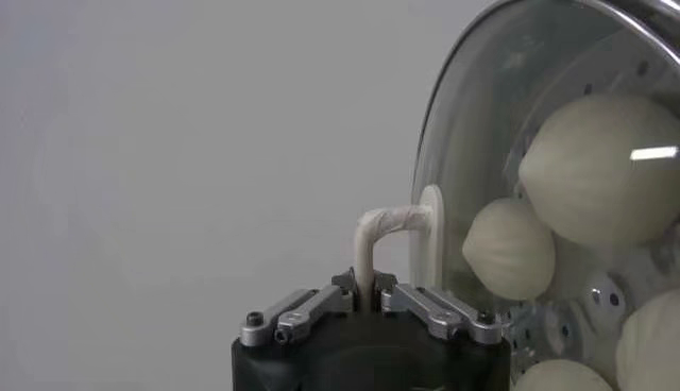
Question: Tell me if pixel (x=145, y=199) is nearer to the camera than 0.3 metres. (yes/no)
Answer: No.

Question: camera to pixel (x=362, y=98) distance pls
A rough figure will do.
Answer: ~53 centimetres.

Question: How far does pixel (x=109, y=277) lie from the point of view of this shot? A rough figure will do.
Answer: ~48 centimetres.

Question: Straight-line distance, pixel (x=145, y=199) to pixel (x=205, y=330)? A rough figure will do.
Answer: ~20 centimetres.

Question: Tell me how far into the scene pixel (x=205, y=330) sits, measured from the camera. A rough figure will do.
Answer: ~49 centimetres.

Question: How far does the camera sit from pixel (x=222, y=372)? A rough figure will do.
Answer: ~49 centimetres.

